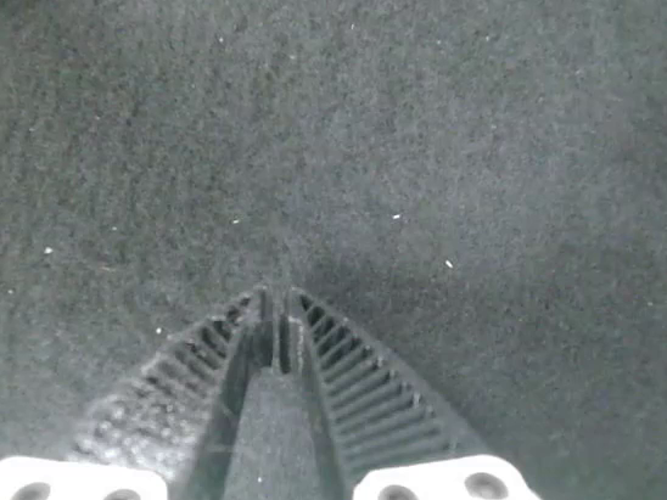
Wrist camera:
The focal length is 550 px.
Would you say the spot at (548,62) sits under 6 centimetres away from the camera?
No
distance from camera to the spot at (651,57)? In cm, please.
14 centimetres
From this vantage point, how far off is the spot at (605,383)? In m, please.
0.13 metres
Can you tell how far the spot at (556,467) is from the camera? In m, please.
0.13 metres
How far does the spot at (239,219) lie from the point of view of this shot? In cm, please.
14 centimetres
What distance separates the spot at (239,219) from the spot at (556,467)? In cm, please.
9 centimetres
